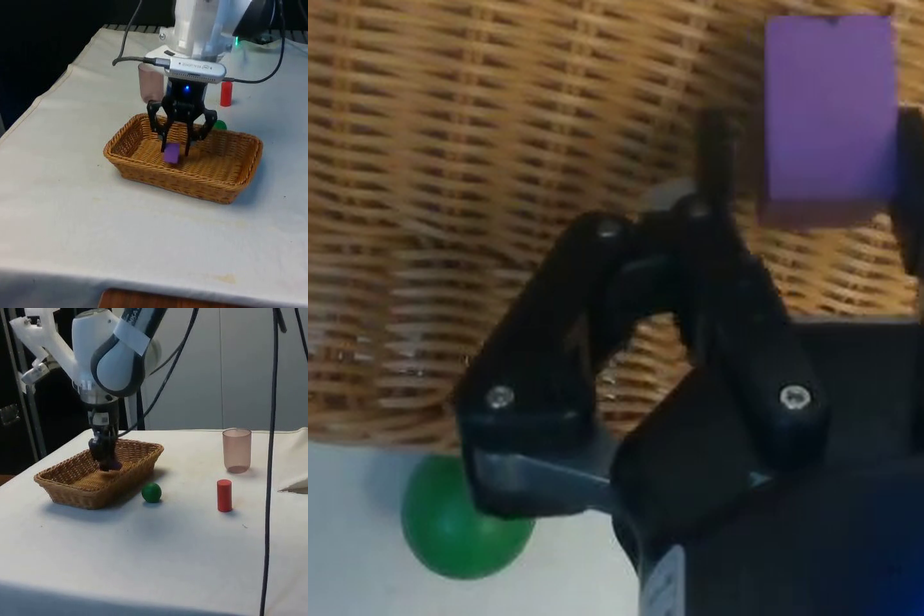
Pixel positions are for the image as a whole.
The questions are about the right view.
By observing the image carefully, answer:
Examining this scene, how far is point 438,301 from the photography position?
289mm

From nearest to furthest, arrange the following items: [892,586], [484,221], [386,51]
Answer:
[892,586] → [386,51] → [484,221]

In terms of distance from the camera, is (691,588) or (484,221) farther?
(484,221)

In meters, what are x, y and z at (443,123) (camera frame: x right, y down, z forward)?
(-0.044, -0.047, 0.275)

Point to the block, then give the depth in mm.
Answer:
[831,85], 223 mm

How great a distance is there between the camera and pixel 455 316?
0.288 m

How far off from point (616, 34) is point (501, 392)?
13.8 cm

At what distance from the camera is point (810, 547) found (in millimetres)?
112

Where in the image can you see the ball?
(462, 518)

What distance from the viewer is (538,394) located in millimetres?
155

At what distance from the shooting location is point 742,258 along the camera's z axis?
0.166 m

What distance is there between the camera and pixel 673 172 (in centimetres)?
28.8

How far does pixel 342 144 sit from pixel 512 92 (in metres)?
0.045

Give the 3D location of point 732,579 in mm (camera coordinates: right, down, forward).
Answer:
(12, 29, 114)

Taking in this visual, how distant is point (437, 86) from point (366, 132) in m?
0.022

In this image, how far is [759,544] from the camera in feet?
0.380

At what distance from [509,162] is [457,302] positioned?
0.040 metres

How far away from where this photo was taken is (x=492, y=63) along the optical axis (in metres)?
0.268

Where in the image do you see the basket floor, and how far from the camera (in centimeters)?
(356, 85), 26.7 centimeters

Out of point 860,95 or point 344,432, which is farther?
point 344,432
